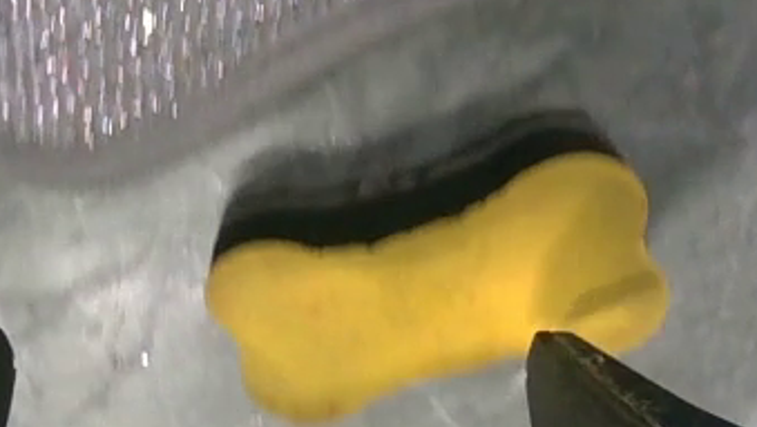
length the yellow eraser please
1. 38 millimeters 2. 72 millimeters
2
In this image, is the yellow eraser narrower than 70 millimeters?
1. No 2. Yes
2
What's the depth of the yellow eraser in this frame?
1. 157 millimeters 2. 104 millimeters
1
